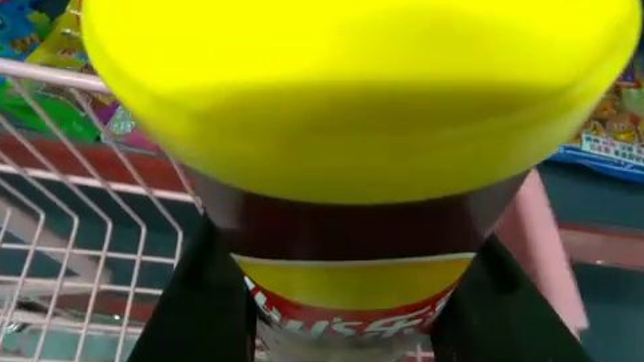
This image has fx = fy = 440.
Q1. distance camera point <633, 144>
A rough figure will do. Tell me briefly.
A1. From where the picture was taken, point <633, 144> is about 45 cm away.

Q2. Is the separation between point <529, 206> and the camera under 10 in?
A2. Yes.

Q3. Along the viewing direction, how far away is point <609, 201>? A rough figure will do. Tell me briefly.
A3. Point <609, 201> is at a depth of 45 cm.

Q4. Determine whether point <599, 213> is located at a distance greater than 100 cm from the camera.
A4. No.

